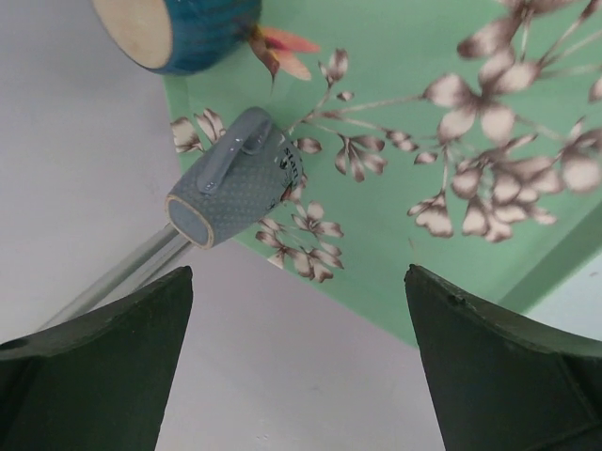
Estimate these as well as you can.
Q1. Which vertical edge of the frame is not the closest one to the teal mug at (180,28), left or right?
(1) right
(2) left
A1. (1)

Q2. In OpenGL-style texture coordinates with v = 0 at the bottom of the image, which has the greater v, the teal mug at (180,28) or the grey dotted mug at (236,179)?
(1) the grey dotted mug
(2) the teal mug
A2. (2)

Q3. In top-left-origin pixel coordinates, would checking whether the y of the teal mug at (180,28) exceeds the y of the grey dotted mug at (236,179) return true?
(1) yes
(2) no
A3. (2)

